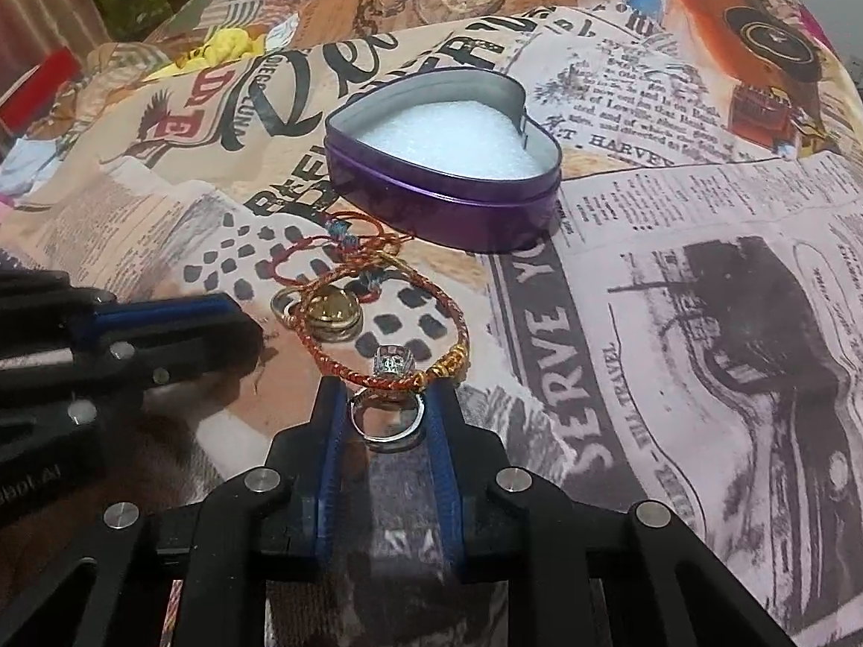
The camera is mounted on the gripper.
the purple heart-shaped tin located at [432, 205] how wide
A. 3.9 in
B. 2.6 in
A
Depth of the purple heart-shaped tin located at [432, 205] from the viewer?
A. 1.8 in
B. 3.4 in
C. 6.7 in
C
